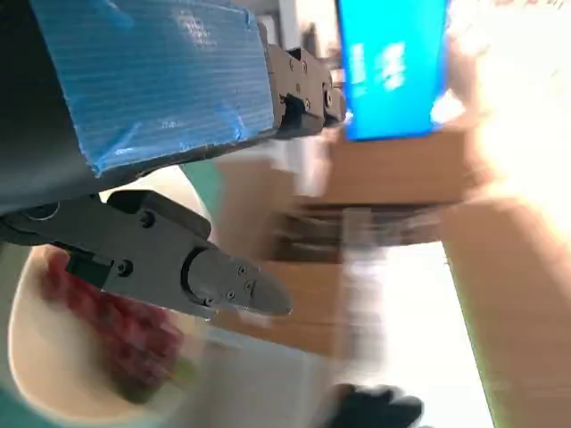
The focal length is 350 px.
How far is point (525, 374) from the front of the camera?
201.3 centimetres

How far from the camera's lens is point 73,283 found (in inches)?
10.70

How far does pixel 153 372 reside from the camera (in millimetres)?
337

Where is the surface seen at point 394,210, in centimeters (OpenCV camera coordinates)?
(101.2, -4.9, 320.5)

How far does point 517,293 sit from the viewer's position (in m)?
2.401

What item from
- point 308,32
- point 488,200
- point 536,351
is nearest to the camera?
point 308,32

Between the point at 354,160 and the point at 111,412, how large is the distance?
3400 mm

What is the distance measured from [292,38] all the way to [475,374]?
207.2cm

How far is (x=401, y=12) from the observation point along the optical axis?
43.62 inches

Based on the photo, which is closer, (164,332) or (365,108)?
(164,332)

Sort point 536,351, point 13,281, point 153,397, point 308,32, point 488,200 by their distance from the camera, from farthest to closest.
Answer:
1. point 488,200
2. point 536,351
3. point 308,32
4. point 153,397
5. point 13,281

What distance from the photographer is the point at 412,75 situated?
1.234 metres

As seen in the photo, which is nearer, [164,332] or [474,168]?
[164,332]

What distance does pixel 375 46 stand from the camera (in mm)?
1187

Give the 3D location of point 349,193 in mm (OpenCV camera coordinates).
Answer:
(629, -225, 3392)

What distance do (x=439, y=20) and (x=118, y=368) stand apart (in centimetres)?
128.4

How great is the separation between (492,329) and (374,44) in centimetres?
197.3

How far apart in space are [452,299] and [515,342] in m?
0.431

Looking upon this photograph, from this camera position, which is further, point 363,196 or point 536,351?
point 363,196

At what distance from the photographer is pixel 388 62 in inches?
47.96

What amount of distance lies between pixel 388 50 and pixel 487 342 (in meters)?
1.909

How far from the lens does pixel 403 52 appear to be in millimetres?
1186

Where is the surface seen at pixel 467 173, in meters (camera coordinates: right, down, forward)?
(1.715, -0.403, 3.265)
